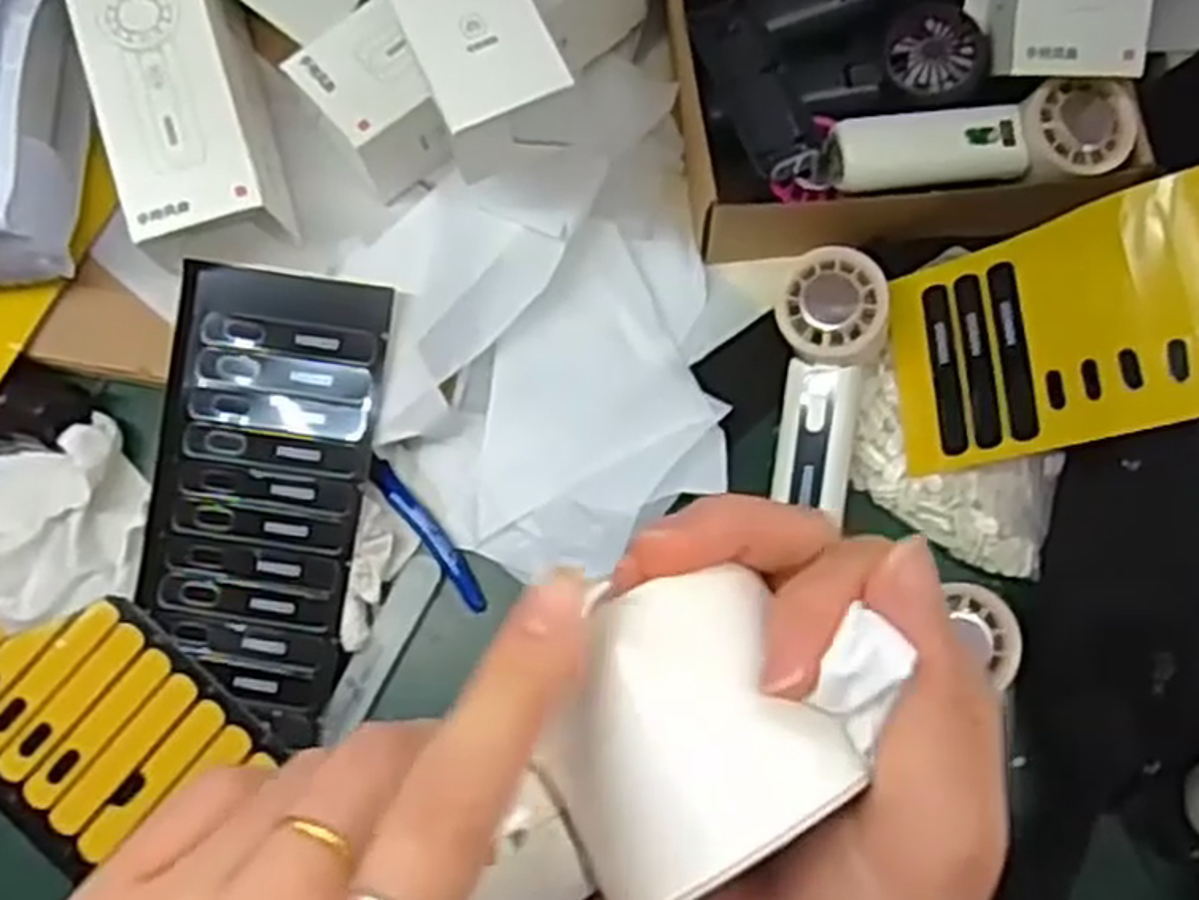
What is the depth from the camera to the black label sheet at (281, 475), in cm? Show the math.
Edges: (355, 283), (287, 749)
Actual size across the line of sight ≈ 24.3 cm
Size in the image = √((355 - 287)² + (749 - 283)²) = 471 px
Focal length ≈ 1110 px
Depth = focal length × actual size / size in the image = 1110 × 24.3 / 471 = 57.3 cm
